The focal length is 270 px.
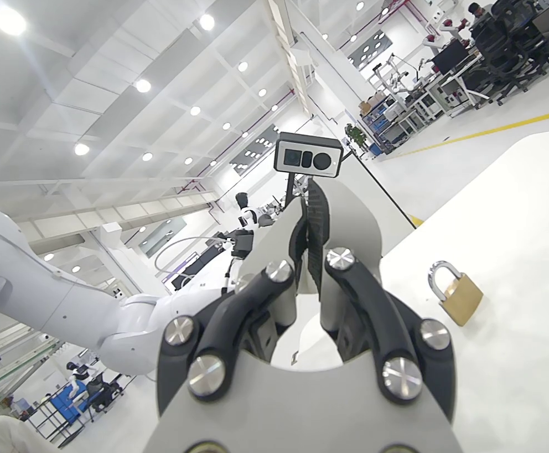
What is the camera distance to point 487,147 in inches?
91.58

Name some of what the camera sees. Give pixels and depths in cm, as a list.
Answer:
- brass padlock [456, 296]: 26.8 cm

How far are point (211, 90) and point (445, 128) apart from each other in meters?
4.272

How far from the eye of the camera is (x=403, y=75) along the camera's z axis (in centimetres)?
522.0

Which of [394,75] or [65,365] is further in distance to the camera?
[394,75]

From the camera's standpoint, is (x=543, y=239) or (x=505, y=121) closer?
(x=543, y=239)

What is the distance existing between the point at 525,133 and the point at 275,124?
482.3 centimetres

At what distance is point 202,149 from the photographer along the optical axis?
19.856ft

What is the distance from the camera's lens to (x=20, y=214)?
4.151 meters

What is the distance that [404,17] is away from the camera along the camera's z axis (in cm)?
527.5

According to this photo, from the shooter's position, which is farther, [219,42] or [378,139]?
[378,139]

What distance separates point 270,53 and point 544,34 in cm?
417.7

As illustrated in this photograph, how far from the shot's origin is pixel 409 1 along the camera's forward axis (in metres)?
5.162

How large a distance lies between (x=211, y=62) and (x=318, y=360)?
4705 millimetres

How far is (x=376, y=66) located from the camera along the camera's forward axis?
551.9 centimetres

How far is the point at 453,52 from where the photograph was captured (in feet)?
12.187

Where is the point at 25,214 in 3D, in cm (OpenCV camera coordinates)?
(-397.9, -18.5, 423.3)

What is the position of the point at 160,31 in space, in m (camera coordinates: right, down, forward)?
(-1.312, -2.225, 2.795)
